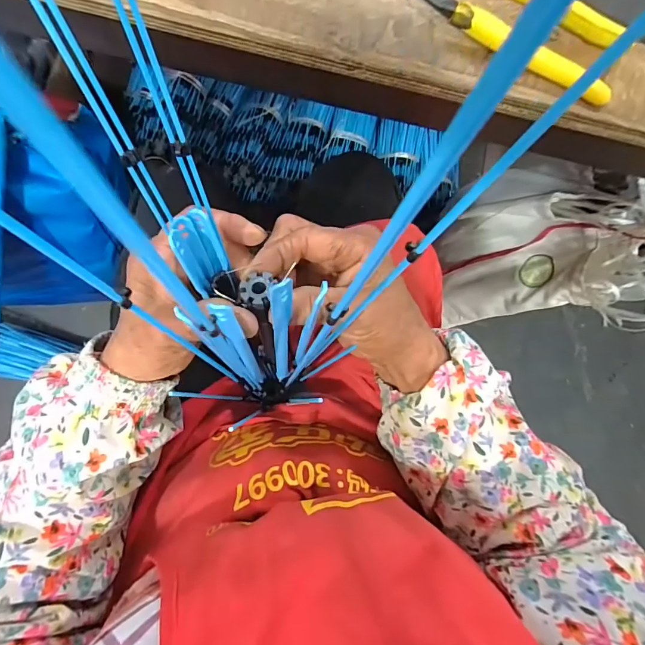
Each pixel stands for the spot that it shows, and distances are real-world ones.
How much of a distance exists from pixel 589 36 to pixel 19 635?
479 mm

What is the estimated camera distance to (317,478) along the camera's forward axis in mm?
294

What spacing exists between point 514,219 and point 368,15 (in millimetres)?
468

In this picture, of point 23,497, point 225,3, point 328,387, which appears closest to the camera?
point 225,3

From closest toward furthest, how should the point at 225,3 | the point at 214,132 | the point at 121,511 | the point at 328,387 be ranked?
the point at 225,3, the point at 121,511, the point at 328,387, the point at 214,132

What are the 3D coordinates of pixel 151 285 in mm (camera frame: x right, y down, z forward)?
(-100, -22, 218)

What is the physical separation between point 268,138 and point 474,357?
73.1cm

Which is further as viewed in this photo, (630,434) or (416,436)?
(630,434)

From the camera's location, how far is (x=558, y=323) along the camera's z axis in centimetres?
115.3

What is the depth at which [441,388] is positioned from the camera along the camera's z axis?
0.266 metres

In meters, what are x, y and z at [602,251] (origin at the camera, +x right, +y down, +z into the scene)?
(0.353, -0.093, 0.528)

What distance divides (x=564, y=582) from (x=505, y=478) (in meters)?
0.057

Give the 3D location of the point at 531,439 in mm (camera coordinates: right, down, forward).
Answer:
(138, 77, 283)

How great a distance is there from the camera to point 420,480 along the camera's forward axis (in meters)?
0.302

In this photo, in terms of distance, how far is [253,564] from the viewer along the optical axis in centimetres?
21.5

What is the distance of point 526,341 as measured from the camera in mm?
1126

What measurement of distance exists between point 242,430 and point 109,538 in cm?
11.9

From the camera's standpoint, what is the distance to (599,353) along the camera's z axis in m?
1.177

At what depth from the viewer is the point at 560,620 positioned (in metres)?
0.240

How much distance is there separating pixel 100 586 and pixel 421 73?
383mm

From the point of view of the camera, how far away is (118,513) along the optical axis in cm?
26.1

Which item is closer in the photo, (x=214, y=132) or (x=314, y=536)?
(x=314, y=536)
